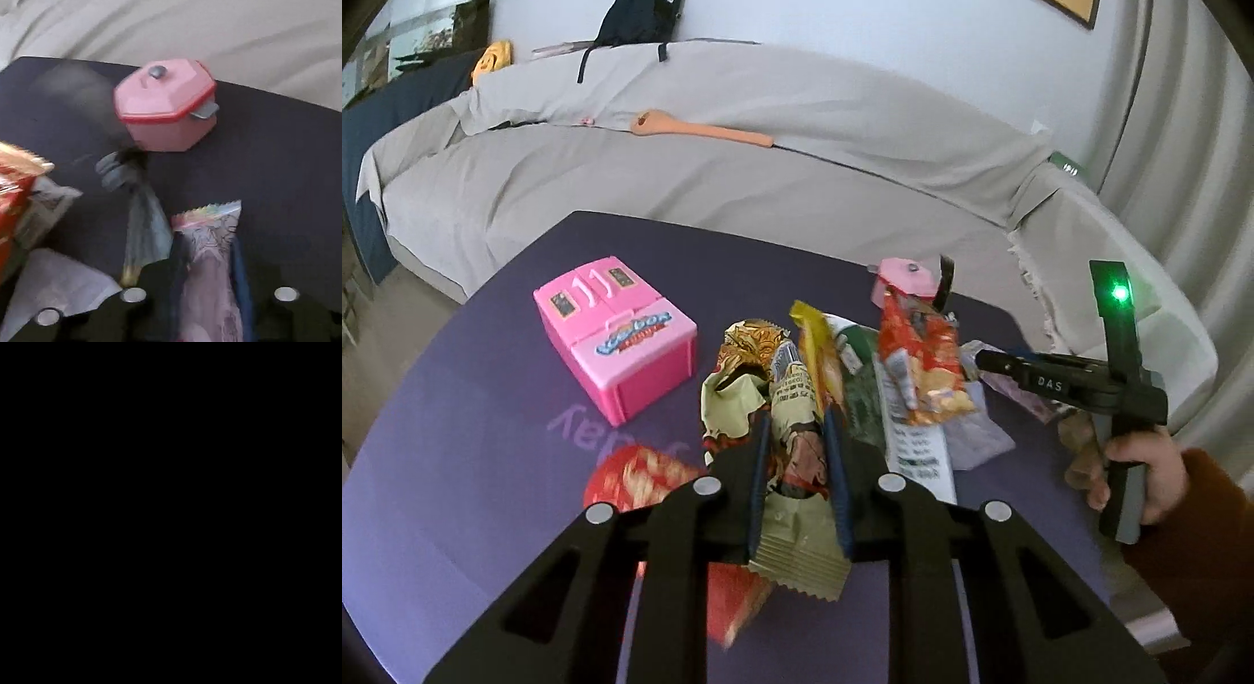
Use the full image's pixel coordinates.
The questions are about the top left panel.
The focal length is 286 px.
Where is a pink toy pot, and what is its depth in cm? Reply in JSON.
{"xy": [167, 112], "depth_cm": 16.0}
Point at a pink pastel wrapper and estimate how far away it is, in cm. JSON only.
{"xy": [207, 298], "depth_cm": 9.5}
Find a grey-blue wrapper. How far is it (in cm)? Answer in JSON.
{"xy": [142, 215], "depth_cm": 14.6}
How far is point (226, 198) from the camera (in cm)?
15.4
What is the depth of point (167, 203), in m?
0.16
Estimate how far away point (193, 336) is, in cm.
8.1
